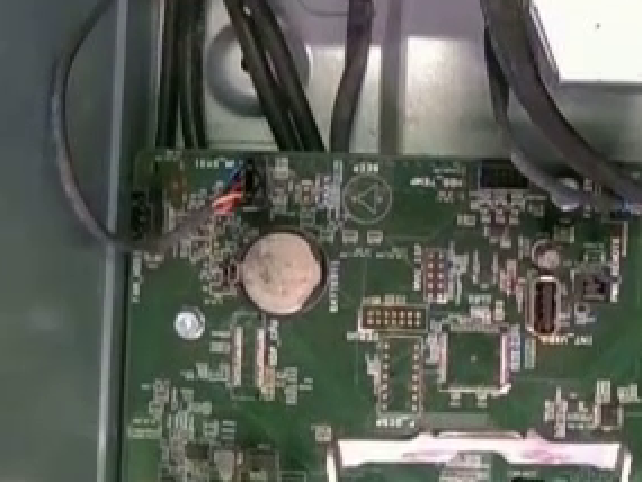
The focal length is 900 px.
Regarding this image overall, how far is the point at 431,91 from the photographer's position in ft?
0.782

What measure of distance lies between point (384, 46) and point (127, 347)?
10.3cm

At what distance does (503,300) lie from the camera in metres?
0.224

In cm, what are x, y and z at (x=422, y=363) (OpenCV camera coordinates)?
(2.6, 3.1, 22.8)

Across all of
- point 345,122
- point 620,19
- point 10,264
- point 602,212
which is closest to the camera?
point 620,19

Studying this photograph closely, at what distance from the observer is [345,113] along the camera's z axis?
0.240 m

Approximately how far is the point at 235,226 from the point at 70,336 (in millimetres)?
47

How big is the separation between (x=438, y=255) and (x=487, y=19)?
0.084 meters

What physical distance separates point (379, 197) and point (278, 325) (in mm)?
41

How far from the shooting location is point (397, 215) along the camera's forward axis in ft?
0.746

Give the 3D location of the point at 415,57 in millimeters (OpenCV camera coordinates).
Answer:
(26, -50, 239)

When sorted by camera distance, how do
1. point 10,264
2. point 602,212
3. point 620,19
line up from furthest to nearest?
point 602,212, point 10,264, point 620,19

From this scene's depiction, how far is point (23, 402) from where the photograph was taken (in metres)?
0.194

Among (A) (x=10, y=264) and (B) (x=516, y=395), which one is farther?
(B) (x=516, y=395)

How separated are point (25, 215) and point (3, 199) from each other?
10 mm

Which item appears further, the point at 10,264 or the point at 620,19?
the point at 10,264

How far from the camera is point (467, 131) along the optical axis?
0.237m

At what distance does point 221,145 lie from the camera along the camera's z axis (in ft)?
0.821

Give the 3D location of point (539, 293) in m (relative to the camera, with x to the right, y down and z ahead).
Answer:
(0.052, 0.013, 0.212)

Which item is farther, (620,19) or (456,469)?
(456,469)

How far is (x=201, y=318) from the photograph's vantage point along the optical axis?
235 mm

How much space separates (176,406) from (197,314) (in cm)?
2.4

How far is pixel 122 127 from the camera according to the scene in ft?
0.756
